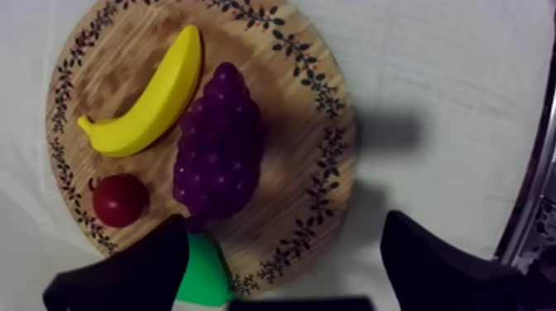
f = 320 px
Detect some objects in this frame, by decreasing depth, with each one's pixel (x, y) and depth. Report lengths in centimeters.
1. round wooden board: [299, 203], 26.7 cm
2. yellow toy banana: [172, 86], 23.2 cm
3. purple toy grapes: [217, 167], 22.4 cm

